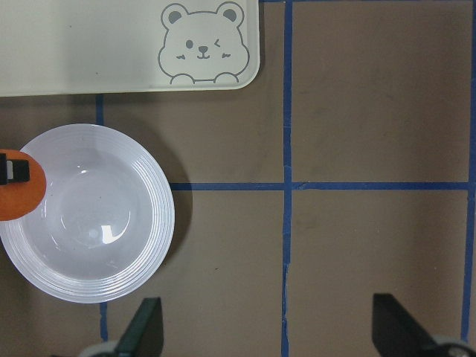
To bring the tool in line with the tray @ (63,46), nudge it left.
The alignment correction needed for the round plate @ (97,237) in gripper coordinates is 20.0 cm to the left and 4.6 cm down.
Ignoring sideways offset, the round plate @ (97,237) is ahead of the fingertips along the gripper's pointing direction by 28.8 cm.
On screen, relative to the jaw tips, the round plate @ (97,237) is higher.
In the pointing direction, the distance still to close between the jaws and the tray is 29.7 cm.
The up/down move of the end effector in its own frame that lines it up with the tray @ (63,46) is 20.0 cm up.
